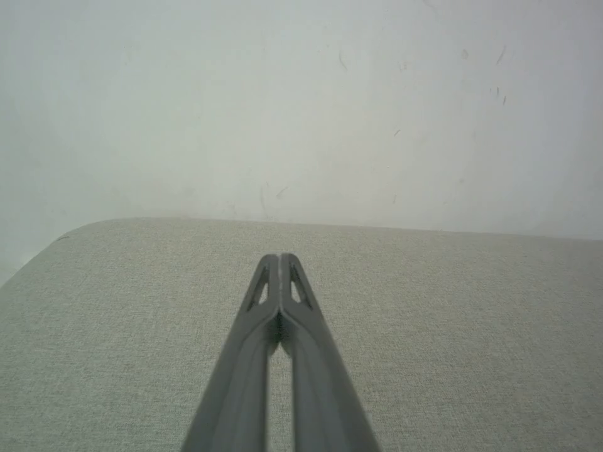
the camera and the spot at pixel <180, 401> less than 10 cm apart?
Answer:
No
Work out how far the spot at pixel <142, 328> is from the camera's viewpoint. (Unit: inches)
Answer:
10.5 in
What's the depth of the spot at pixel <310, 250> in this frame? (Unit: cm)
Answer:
38.4 cm
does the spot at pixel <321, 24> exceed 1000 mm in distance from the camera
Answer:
No
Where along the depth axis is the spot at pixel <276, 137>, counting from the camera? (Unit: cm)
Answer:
54.5 cm
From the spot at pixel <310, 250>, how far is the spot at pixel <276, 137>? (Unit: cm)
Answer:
25.4 cm
